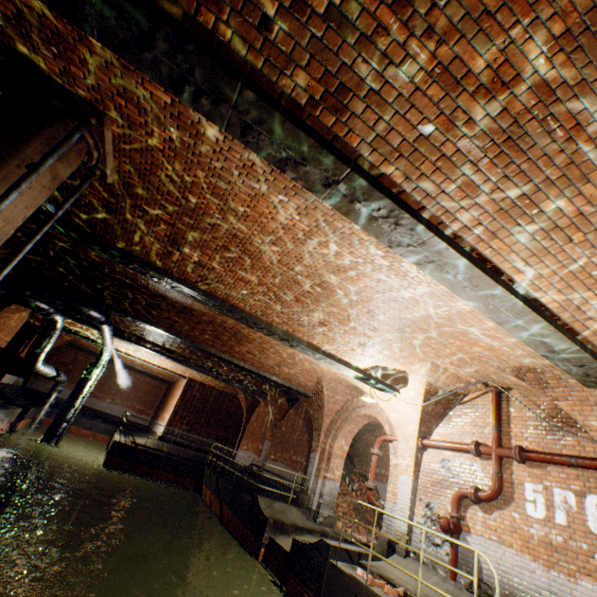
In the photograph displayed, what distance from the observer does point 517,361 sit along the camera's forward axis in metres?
6.05

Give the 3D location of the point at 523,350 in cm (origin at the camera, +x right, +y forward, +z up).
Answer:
(406, 545, -94)

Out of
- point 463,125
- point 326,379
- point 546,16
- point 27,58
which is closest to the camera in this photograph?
point 546,16

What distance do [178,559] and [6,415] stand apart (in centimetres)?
1037

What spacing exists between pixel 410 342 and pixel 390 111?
5406 mm

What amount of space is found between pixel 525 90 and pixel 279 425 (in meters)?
17.3

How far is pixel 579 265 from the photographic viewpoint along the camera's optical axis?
3.61 meters

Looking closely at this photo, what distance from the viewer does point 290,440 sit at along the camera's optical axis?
15.3 meters

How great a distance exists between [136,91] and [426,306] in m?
5.14

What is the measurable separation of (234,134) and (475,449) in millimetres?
8569

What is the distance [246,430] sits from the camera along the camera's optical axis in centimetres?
2073

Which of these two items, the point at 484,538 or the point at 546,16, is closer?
the point at 546,16

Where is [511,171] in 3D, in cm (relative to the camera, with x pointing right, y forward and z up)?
(208, 295, 124)

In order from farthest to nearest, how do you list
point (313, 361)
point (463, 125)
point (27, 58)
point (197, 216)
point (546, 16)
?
point (313, 361)
point (197, 216)
point (27, 58)
point (463, 125)
point (546, 16)

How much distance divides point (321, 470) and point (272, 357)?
512cm

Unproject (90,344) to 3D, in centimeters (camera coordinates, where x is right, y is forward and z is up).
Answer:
(-1498, 2189, -333)

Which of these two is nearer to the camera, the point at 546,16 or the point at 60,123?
the point at 546,16

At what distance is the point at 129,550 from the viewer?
1471 cm

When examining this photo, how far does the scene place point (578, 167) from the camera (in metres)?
2.81

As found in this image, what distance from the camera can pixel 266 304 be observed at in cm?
713

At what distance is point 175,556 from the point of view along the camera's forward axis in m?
14.9

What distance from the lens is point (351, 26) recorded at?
235 cm

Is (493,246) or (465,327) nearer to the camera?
(493,246)
